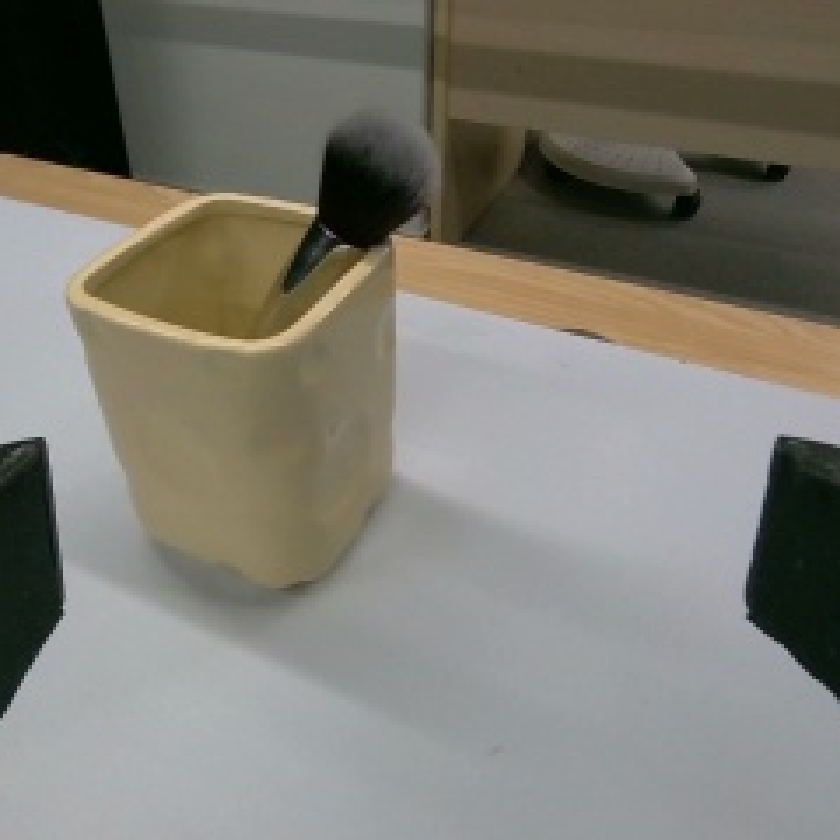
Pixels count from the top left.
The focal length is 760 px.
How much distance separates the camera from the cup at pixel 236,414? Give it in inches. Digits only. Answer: 8
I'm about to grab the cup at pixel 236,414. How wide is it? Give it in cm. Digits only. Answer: 10
